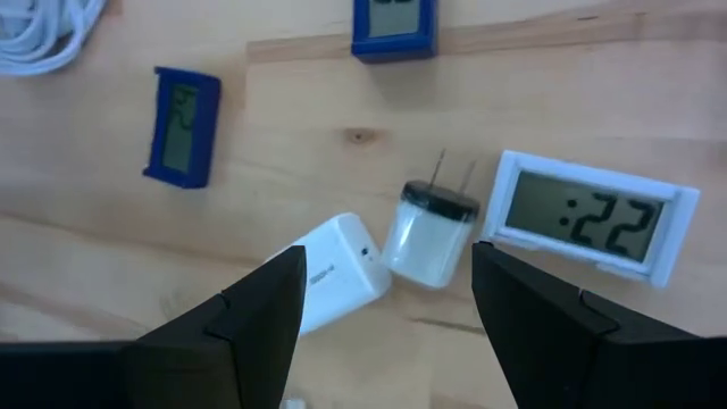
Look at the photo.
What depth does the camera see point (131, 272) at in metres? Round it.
Close to 0.24 m.
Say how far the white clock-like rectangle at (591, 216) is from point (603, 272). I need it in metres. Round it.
It's about 0.03 m.
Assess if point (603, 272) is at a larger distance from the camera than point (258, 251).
No.
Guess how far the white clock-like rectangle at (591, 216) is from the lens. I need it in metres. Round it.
I'd say 0.13 m.
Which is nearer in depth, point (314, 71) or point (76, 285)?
Should be point (314, 71).
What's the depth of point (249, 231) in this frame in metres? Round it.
Roughly 0.20 m.
